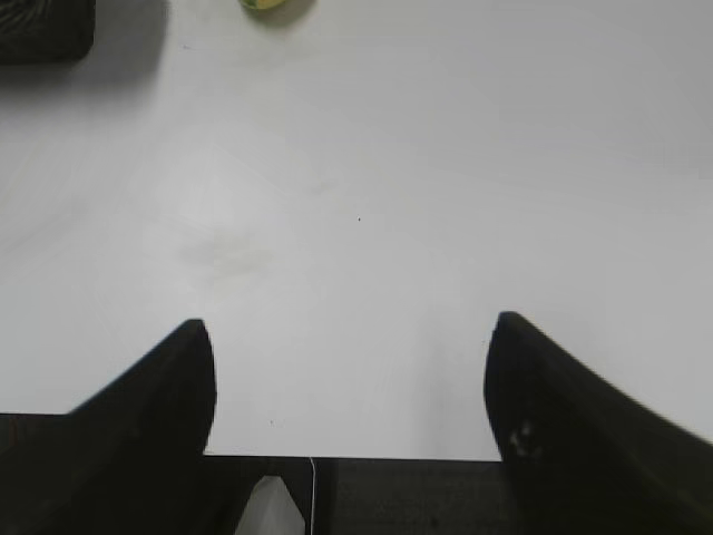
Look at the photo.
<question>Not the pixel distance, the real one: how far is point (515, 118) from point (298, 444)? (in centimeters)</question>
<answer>28.7 centimeters</answer>
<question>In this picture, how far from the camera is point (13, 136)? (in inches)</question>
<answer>17.0 inches</answer>
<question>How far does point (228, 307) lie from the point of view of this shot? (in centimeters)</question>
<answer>40.6 centimeters</answer>
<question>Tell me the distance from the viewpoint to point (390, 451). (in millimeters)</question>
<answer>387 millimeters</answer>
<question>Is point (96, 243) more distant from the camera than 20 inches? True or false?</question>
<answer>false</answer>
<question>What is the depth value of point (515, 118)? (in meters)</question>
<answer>0.413 meters</answer>
